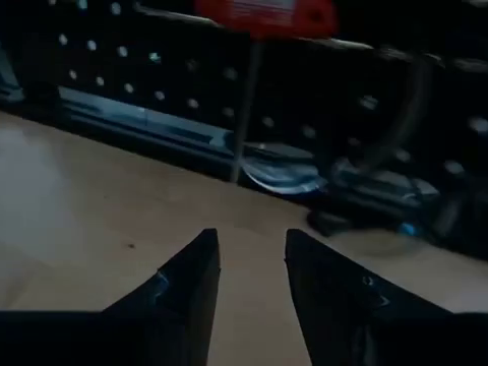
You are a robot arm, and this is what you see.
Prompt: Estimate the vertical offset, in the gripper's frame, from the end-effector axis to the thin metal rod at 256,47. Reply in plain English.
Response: The TCP, moving up or down in the tool frame to center on the thin metal rod at 256,47, needs to go 6.5 cm up.

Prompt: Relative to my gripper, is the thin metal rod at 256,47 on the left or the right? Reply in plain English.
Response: For alignment with the thin metal rod at 256,47, the direction of travel is right.

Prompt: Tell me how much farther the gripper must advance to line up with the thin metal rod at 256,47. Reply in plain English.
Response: Moving straight along its axis, the tool tip reaches the level of the thin metal rod at 256,47 after 14.4 cm.

